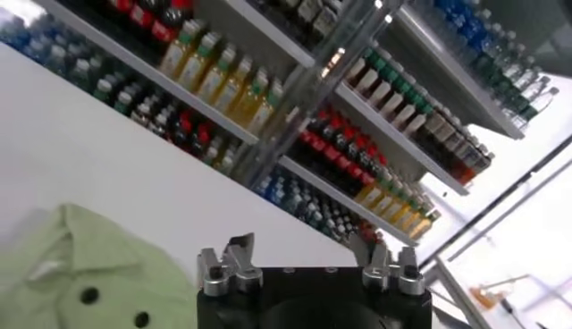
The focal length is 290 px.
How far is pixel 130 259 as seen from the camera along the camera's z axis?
0.326 metres

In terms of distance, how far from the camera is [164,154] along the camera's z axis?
1.695 ft

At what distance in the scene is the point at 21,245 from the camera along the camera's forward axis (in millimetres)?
267

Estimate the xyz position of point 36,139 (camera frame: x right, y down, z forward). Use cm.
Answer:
(-31.1, -3.4, 35.8)

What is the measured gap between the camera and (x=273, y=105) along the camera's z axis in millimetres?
1061

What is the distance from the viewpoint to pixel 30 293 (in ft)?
0.819

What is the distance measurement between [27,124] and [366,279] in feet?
1.441

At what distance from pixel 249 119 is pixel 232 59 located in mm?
214

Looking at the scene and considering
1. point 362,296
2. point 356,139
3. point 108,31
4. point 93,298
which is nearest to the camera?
point 362,296

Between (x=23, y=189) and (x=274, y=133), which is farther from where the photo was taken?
(x=274, y=133)

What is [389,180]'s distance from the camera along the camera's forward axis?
127.8cm

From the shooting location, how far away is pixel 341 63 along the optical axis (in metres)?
0.896

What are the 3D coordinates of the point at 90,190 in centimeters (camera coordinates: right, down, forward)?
(-24.3, 2.9, 35.7)

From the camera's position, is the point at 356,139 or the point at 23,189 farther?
the point at 356,139

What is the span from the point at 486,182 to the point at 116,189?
201.3 cm

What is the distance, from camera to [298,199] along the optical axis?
1.246m

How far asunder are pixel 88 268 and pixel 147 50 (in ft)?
2.783

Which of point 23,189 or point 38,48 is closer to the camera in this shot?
point 23,189

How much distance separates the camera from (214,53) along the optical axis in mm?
1056

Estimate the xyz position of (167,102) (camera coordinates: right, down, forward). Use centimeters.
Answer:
(-47.0, -25.1, 113.4)

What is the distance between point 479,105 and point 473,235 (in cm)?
131.2

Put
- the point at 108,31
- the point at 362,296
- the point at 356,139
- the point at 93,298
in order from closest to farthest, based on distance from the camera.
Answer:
1. the point at 362,296
2. the point at 93,298
3. the point at 108,31
4. the point at 356,139

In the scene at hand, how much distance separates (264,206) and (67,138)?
1.131ft
